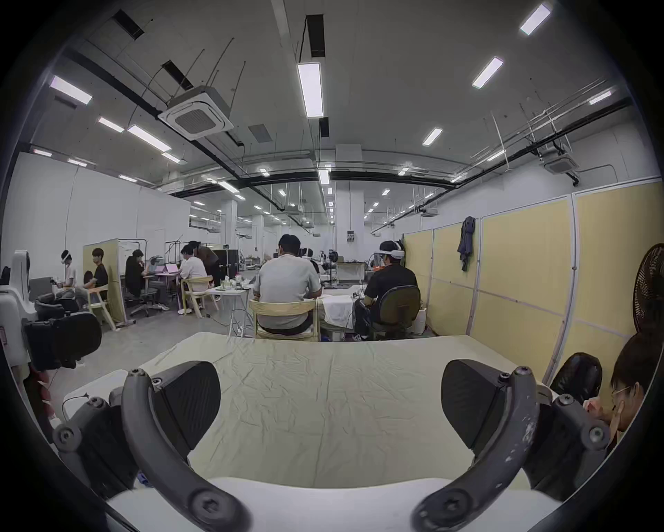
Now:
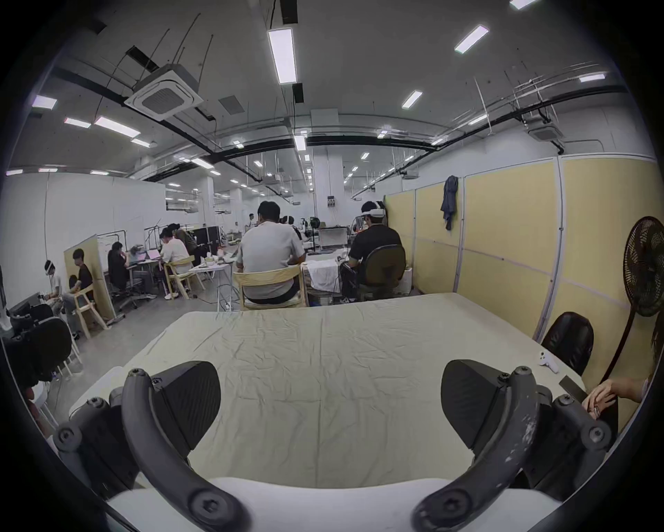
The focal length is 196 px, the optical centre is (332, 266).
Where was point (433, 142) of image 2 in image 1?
[452, 180]
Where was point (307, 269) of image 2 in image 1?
[322, 303]
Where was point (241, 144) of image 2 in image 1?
[267, 173]
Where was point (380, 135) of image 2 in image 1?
[401, 172]
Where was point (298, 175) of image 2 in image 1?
[320, 207]
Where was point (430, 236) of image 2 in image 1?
[446, 277]
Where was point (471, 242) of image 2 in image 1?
[486, 283]
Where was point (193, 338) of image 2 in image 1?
[203, 358]
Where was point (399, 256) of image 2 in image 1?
[414, 297]
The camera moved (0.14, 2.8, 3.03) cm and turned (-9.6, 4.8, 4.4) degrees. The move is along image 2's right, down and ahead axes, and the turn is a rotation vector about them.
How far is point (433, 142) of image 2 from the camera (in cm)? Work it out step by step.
In image 1: (452, 180)
Lens distortion: too large to triangulate
Estimated depth ≈ 575.0 cm
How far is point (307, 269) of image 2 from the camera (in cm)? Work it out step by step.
In image 1: (322, 303)
Lens distortion: small
Without the rotation = (322, 303) rotated by (9.6, -4.8, -4.4) degrees = (307, 271)
Disparity in y = 271 − 269 = 2 px, too small to triangulate
Estimated depth ≈ 223.3 cm
